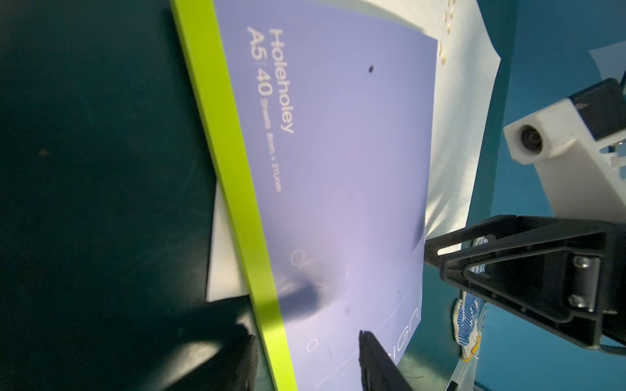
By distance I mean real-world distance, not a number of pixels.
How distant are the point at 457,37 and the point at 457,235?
14.5 cm

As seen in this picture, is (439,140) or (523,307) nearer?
(523,307)

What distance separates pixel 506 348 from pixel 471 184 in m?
0.52

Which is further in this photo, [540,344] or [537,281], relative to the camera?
[540,344]

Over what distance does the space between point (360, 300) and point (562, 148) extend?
15.3 centimetres

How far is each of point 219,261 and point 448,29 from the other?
204mm

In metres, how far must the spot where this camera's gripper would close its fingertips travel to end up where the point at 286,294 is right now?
0.02

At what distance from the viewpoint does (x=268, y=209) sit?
0.278 feet

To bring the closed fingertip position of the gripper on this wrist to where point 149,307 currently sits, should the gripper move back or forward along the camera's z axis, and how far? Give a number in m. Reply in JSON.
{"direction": "back", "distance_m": 0.026}

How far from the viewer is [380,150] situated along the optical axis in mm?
123

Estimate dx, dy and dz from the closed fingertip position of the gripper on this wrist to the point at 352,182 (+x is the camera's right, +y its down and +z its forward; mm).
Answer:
(22, -62, 17)

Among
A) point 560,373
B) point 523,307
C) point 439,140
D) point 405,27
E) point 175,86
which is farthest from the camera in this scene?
point 560,373

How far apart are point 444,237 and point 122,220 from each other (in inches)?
8.29

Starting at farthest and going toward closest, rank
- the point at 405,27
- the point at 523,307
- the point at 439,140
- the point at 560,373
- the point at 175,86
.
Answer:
the point at 560,373 → the point at 439,140 → the point at 523,307 → the point at 405,27 → the point at 175,86

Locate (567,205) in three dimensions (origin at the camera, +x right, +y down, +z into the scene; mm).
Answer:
(183, -2, 154)

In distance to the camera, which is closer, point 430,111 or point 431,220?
point 430,111

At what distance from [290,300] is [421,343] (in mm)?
219

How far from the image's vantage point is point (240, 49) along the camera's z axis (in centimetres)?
6.7

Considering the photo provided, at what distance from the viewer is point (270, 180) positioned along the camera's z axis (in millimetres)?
83

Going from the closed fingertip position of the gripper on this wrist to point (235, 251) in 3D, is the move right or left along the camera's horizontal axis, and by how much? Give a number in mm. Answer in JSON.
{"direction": "left", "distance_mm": 28}

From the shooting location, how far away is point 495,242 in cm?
14.9

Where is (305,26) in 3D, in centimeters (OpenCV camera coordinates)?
(-0.1, -6.1, 7.8)

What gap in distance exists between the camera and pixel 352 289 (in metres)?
0.13

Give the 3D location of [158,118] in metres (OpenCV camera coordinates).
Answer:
(-0.043, -0.024, 0.063)

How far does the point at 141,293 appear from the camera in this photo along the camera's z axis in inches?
2.64

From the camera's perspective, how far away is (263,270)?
8.9 cm

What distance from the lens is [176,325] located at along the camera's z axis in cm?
7.5
